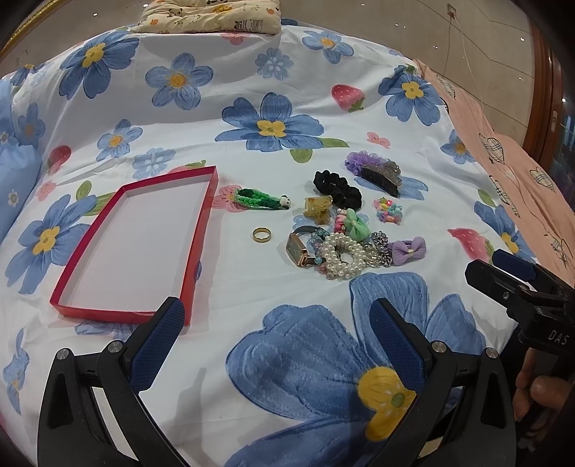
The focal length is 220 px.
Q: Of the point at column 161, row 264 and the point @ column 261, row 199, which is a longer way from the camera?
A: point @ column 261, row 199
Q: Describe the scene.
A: A bed is covered with a white sheet printed with large blue flowers. A shallow white tray with a red rim sits on the left, and a cluster of small hair accessories and jewellery lies to its right. Black gripper jaws reach in from the bottom and right edges.
Q: Please verify whether the lens is less than 140 millimetres from the watch @ column 298, row 248. Yes or no?
A: no
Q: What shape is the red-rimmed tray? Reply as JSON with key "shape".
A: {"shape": "rectangular"}
Q: Please report the distance between the lens and the shallow red tray @ column 201, row 230. Use mm. Number only.
A: 266
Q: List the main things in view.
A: Tray, hair accessories, bracelets, floral sheet, black grippers
